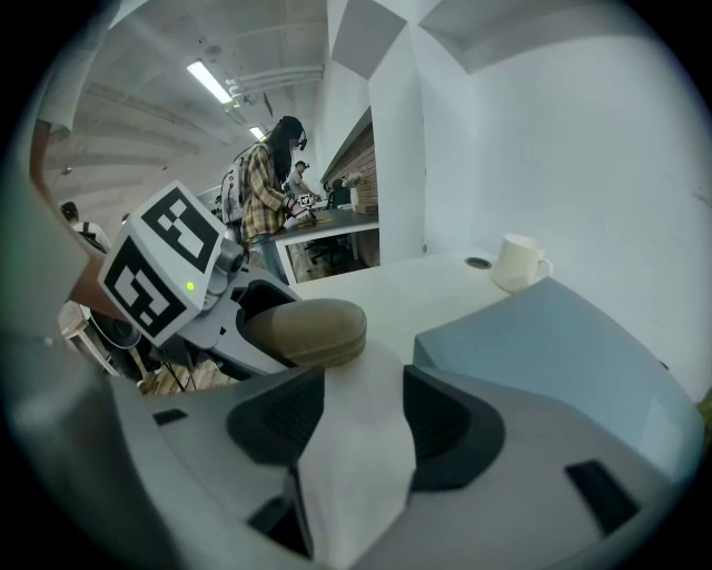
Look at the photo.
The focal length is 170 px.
the surface at [368, 249] camera range = 188 cm
depth to the surface at [406, 320] = 24 cm
the surface at [258, 349] camera distance = 12 cm
farther one between the surface at [462, 344] and the surface at [423, 258] = The surface at [423, 258]
nearer of the surface at [215, 266] and the surface at [333, 153] = The surface at [215, 266]
real distance the surface at [258, 349] to the surface at [368, 249] = 182 cm
